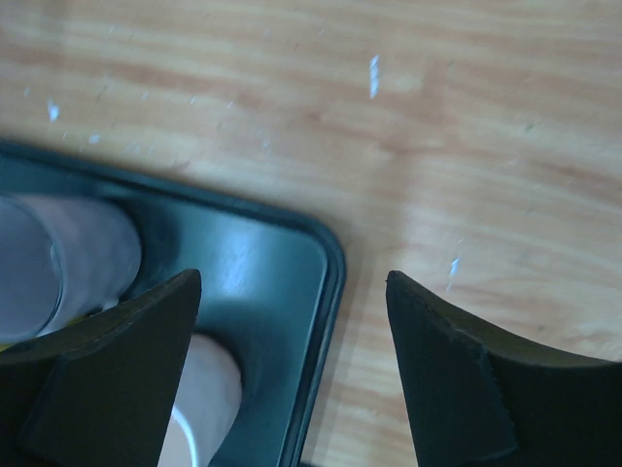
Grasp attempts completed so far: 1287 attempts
How much distance separates the camera from point (30, 69) in inches? A rough figure will do. Spell it out. -> Twelve inches
Is point (443, 425) or point (448, 261) the nearer one? -> Point (443, 425)
Point (443, 425) from point (288, 64), distance in inches? A rough figure will do. Spell it out. -> Ten inches
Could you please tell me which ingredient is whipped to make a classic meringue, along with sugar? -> Egg whites.
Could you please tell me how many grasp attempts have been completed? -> 1287 attempts
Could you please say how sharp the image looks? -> Rather soft and blurry.
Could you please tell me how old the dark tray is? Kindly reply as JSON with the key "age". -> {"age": "can't tell from the photo"}
Compute the depth of the pink cup located at (199, 409) in camera coordinates. Answer in inches. A rough figure will do. Spell it out. -> Nine inches
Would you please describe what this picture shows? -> Two dark gripper fingers are seen from above over a light wooden surface, with a dark tray holding pale, rounded, cup-like objects on the left.
